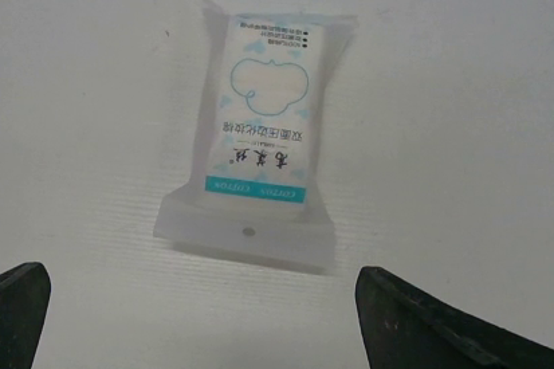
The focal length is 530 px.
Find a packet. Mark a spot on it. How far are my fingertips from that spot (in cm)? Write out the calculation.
Where the fingertips would meet: pixel (202, 275), depth: about 14.9 cm
Packet: pixel (248, 200), depth: about 32.0 cm
Forward = object depth - fingertip depth = 32.0 - 14.9 = 17.1 cm
Right of the fingertips: about 2.2 cm
Down from the fingertips: about -2.6 cm
Total distance = sqrt(forward^2 + right^2 + down^2) = sqrt(17.1^2 + 2.2^2 + (-2.6)^2) = 17.4 cm
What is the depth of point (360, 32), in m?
0.367
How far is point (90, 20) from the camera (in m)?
0.380
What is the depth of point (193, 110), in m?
0.364
